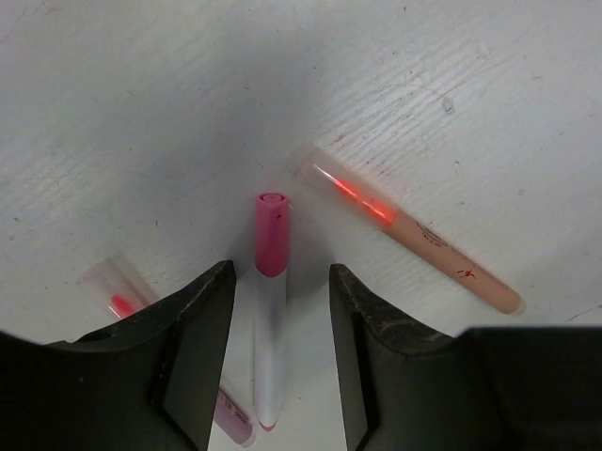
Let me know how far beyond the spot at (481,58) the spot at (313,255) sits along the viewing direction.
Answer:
approx. 2.9 cm
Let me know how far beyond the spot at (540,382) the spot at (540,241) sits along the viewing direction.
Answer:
approx. 12.5 cm
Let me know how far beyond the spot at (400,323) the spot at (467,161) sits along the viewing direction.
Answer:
approx. 5.4 cm
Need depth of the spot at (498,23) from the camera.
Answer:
approx. 11.8 cm
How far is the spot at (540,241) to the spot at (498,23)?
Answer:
approx. 9.0 cm
